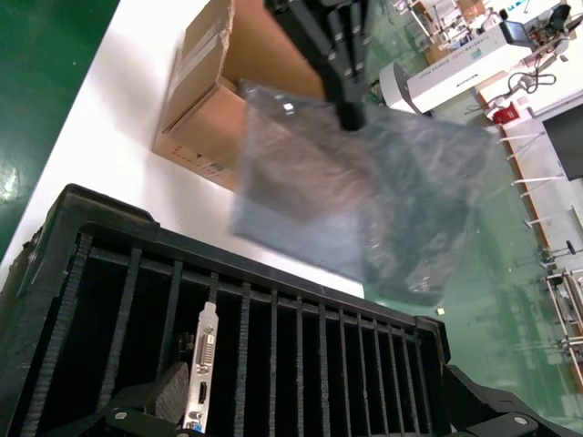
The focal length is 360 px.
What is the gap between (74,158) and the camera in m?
0.42

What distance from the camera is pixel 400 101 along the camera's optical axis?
301.7 cm

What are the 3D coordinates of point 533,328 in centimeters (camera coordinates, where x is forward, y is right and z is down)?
(445.6, 303.0, 135.9)

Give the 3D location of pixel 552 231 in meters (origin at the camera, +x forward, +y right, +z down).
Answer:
(5.930, 4.353, 0.185)

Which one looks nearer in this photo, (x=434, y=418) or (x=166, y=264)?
(x=166, y=264)

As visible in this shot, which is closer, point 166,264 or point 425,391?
point 166,264

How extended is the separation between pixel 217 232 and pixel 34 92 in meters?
1.00

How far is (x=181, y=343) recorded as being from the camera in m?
0.30

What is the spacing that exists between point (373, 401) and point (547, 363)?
5219 mm

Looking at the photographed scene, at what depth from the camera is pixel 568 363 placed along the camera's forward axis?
16.184 feet

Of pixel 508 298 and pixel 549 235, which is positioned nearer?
pixel 508 298

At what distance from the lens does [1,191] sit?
3.136 ft

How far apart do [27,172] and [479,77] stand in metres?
3.16

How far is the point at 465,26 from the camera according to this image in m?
4.75

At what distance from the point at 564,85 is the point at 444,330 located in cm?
753.7

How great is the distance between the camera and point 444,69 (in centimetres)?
298.0

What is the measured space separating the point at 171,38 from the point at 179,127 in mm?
253

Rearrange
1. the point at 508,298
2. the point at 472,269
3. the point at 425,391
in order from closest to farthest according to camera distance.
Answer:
1. the point at 425,391
2. the point at 472,269
3. the point at 508,298

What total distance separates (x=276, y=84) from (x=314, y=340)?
0.49 metres

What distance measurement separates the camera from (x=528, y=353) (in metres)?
3.96

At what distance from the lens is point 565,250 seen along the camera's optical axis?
5741mm

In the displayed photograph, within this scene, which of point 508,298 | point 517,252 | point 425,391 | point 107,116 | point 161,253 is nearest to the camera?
point 161,253

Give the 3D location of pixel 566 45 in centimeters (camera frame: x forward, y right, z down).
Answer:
(263.2, 203.3, -131.1)
